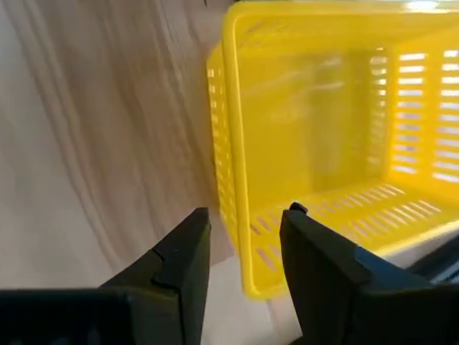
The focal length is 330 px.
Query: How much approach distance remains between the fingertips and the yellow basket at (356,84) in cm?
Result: About 11.0 cm.
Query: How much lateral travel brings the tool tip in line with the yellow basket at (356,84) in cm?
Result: Right by 7.6 cm.
